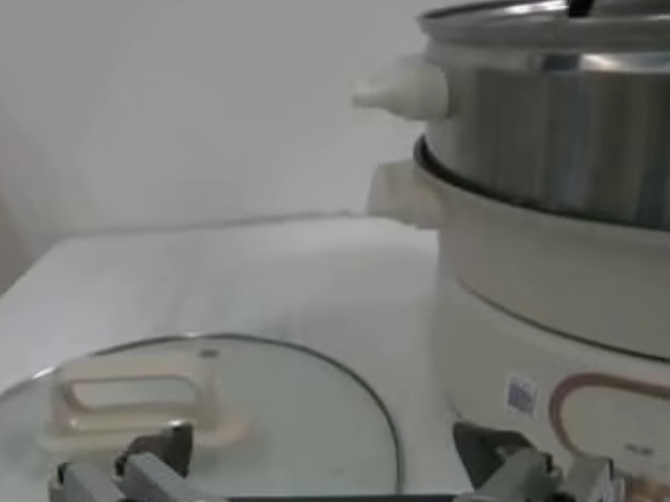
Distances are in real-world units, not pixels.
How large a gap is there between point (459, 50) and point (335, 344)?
9.62 inches

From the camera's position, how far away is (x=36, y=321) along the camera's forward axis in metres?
0.537

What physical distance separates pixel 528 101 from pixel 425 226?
0.336 feet

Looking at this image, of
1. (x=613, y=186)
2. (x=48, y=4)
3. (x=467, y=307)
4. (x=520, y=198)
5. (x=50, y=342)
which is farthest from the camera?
(x=48, y=4)

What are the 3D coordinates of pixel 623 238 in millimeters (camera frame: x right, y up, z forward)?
(106, 4, 247)

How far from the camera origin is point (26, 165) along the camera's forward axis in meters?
0.695

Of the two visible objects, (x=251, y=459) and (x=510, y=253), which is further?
(x=251, y=459)

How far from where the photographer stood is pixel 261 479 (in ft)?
1.123

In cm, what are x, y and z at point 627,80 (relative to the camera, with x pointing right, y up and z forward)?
(9.9, 5.8, 23.1)

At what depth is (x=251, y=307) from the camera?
1.761ft

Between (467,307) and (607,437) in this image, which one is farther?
(467,307)

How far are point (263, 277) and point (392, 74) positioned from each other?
302 mm

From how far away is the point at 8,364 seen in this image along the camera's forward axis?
1.549 ft

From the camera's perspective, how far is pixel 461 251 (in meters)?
0.333

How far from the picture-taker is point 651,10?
0.439 metres

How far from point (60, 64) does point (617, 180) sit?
59.3 centimetres

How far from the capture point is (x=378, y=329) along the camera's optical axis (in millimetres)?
489

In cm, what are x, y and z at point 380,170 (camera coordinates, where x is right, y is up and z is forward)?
(2.7, 4.8, 40.1)

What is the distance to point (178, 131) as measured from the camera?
2.264 feet

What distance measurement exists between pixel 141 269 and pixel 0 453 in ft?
0.898

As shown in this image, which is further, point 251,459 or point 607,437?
point 251,459

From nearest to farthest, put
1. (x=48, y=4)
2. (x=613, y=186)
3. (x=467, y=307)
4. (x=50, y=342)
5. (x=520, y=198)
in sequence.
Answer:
(x=613, y=186) < (x=520, y=198) < (x=467, y=307) < (x=50, y=342) < (x=48, y=4)

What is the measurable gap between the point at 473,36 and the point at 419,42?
40.4 centimetres
